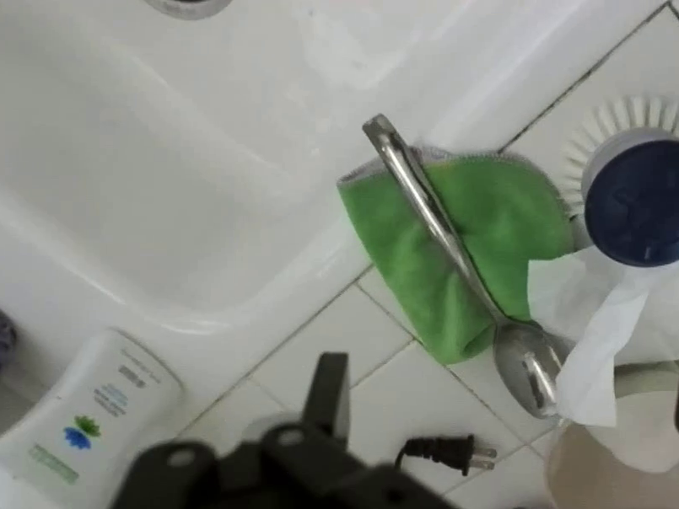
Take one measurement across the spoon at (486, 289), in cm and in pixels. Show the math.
Actual size ≈ 18.8 cm
Edges: (391, 123), (556, 412)
Apparent size = √((556 − 391)² + (412 − 123)²) = 333 px
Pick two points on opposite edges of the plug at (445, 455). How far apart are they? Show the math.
Actual size ≈ 6.8 cm
Edges: (398, 455), (496, 455)
Apparent size = 496 − 398 = 98 px
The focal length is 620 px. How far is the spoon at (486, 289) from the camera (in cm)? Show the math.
Depth = focal length × actual size / apparent size = 620 × 18.8 / 333 = 35.0 cm
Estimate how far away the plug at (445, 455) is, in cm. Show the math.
Depth = focal length × actual size / apparent size = 620 × 6.8 / 98 = 43.0 cm
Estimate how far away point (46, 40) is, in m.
0.52
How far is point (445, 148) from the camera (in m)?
0.34
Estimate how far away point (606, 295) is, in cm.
33.7
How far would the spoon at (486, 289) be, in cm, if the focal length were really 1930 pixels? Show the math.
Depth = focal length × actual size / apparent size = 1930 × 18.8 / 333 = 109.0 cm
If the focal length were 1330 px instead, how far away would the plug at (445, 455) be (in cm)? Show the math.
Depth = focal length × actual size / apparent size = 1330 × 6.8 / 98 = 92.3 cm
